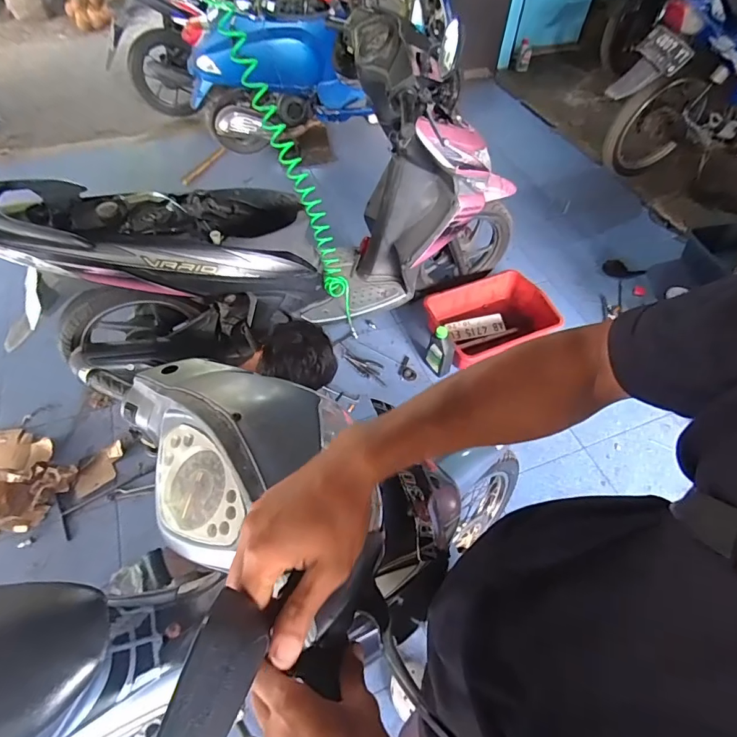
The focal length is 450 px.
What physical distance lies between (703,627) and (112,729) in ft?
3.157

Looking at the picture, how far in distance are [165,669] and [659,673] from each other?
2.986ft

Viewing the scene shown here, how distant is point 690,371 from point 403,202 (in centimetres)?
141.8

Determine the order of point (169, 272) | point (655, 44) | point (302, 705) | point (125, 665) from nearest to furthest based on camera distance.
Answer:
point (302, 705)
point (125, 665)
point (169, 272)
point (655, 44)

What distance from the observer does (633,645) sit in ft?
0.838

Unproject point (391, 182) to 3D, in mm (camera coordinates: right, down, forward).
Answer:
(83, -688, 1644)

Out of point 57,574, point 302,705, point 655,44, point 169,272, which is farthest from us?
point 655,44

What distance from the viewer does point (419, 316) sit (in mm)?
2049

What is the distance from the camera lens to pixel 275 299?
1.493m

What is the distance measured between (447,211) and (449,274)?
1.726ft

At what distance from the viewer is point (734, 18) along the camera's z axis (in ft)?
5.840

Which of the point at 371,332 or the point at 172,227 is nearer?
the point at 172,227

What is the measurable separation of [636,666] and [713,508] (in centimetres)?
9.8

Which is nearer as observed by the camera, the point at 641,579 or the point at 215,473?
the point at 641,579

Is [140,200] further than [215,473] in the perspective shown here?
Yes

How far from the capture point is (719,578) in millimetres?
217

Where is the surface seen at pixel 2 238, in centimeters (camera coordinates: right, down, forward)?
(-89.5, -31.7, 109.1)

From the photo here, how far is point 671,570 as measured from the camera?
0.822 ft

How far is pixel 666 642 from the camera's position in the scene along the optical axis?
233 millimetres

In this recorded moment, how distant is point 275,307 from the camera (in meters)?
1.510

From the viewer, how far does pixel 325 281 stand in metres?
1.606

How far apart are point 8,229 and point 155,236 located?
0.321 metres

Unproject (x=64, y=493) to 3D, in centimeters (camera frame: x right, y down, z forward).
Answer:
(-107.1, 44.1, 157.0)
